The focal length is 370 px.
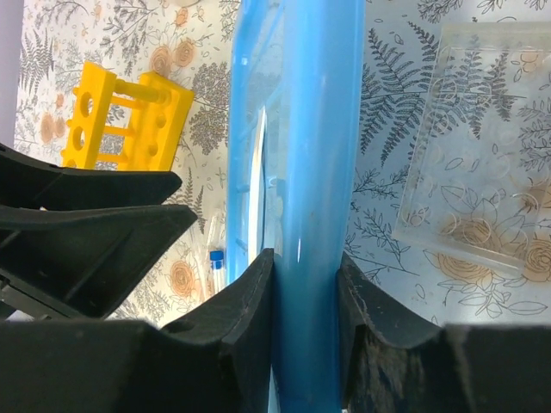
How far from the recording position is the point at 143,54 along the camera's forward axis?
0.443 meters

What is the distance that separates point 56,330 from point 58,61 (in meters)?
0.648

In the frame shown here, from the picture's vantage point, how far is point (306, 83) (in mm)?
113

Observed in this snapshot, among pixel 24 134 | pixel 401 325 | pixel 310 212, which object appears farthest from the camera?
pixel 24 134

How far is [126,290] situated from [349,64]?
6.89 inches

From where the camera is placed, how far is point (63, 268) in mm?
205

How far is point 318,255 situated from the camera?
0.115 m

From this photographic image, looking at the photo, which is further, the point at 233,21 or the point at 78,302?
the point at 233,21

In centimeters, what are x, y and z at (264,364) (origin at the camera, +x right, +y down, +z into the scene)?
(-0.3, 4.3, 10.1)

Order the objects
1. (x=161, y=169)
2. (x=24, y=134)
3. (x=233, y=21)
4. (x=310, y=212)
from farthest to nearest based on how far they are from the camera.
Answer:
(x=24, y=134) → (x=161, y=169) → (x=233, y=21) → (x=310, y=212)

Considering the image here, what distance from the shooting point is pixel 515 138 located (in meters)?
0.217

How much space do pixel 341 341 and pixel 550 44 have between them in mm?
220

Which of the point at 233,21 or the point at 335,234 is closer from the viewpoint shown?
the point at 335,234

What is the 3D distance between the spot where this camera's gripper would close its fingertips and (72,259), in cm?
13.2

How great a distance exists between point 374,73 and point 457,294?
169 millimetres

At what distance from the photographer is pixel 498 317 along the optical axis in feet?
0.735

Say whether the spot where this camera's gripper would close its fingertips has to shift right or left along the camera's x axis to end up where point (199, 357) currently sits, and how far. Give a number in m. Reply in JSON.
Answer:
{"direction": "left", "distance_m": 0.022}

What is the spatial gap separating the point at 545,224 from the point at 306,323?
17.9cm

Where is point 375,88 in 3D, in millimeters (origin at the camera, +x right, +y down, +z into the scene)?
(75, -88, 272)

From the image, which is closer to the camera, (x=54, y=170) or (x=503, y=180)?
(x=503, y=180)

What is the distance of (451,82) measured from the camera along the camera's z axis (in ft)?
0.783

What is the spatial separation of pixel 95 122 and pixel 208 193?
0.383 feet

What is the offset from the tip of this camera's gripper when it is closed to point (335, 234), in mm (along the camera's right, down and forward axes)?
(7, -11, -32)

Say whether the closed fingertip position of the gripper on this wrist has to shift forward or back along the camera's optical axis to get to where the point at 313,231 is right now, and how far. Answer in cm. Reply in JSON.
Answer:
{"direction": "back", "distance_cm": 3.4}

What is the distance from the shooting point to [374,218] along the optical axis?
0.274m

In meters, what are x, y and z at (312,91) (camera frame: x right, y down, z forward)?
(0.011, -0.035, 0.112)

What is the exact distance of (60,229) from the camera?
0.199 metres
